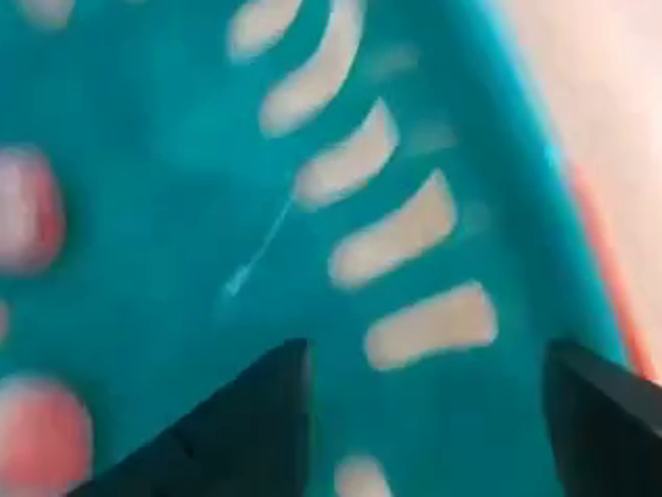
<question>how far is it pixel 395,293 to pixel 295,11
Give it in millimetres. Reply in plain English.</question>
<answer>The direct distance between pixel 395,293 and pixel 295,11 works out to 94 millimetres.</answer>
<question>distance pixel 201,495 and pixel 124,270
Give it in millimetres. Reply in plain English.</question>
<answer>Between pixel 201,495 and pixel 124,270, the distance is 153 millimetres.</answer>
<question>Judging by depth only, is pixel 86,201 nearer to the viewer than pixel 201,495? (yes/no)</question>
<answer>No</answer>
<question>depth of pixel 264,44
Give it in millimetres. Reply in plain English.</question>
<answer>The range from the camera to pixel 264,44 is 214 millimetres.</answer>
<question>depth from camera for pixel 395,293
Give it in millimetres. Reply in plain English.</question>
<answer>Pixel 395,293 has a depth from the camera of 205 millimetres.</answer>
